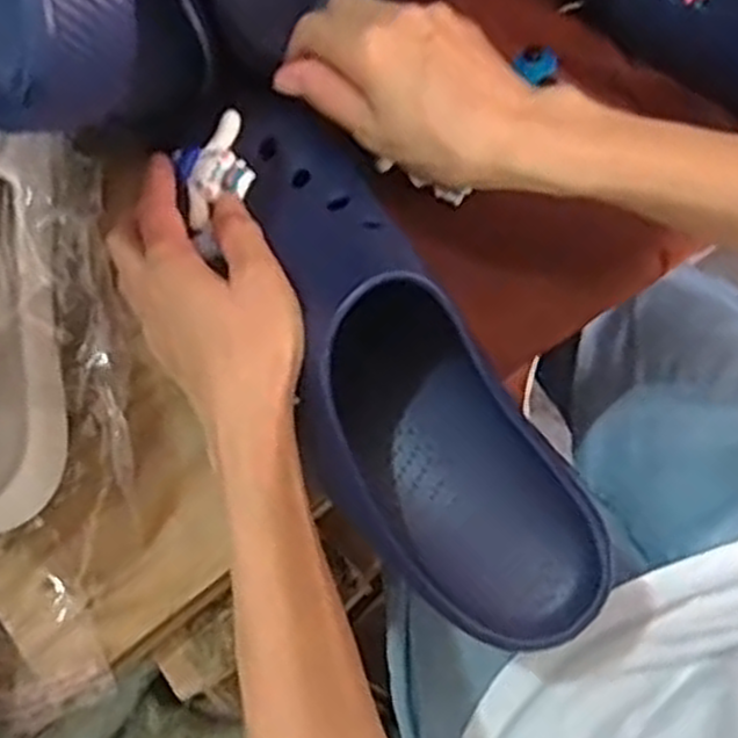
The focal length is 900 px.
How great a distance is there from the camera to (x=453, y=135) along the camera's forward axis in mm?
392

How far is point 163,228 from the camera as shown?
41.3cm

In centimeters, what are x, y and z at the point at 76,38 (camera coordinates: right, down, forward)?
(-9.7, -10.9, 30.6)

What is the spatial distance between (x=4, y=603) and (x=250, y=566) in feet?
0.601

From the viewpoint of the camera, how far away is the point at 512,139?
0.386 m

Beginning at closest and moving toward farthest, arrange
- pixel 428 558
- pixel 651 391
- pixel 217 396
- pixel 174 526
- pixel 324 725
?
pixel 324 725, pixel 217 396, pixel 428 558, pixel 174 526, pixel 651 391

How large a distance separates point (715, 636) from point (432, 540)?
0.642 feet

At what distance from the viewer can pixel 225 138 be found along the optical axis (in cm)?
44.5

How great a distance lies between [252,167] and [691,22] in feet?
0.778

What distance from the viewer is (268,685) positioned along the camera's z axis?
1.074 feet

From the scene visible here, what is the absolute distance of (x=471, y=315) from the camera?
0.527m

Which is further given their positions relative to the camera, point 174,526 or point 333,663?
point 174,526

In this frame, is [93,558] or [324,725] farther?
[93,558]

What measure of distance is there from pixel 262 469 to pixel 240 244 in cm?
10.7

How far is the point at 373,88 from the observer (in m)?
0.403

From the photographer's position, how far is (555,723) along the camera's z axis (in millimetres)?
487

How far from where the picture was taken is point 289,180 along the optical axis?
0.431 m

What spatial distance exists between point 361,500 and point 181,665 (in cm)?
15.5

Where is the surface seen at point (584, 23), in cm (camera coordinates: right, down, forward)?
(12.4, -19.8, 52.2)

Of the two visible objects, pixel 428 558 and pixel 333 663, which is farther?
pixel 428 558

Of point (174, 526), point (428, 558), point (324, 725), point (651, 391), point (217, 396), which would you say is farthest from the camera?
point (651, 391)

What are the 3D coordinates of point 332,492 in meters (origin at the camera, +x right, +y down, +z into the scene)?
(-0.017, 0.058, 0.416)

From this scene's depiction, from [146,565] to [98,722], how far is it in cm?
27.1
